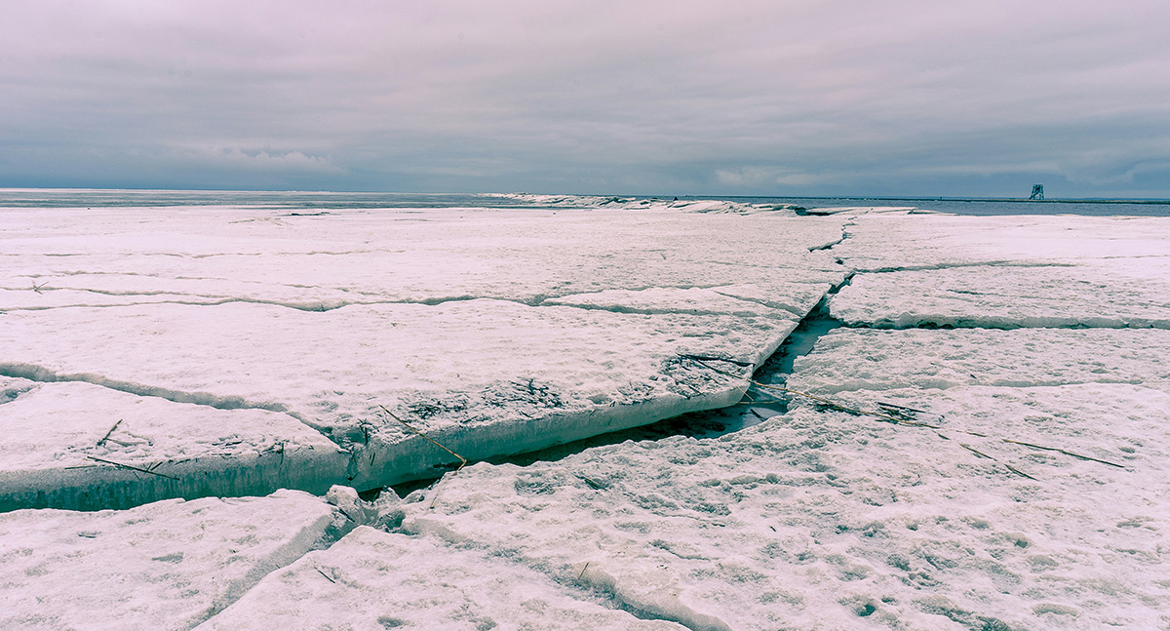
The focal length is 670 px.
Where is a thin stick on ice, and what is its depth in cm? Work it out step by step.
Position in the image: (131, 467)
Opposite edges: (87, 456), (176, 479)
Size in pixels = sqrt((176 - 87)^2 + (479 - 456)^2) = 92 px
Actual size: about 38.0 cm
Depth = focal length * actual size / size in pixels = 670 * 38.0 / 92 = 276.7 cm
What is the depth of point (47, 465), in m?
2.718
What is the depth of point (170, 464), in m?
2.798
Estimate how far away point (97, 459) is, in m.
2.772
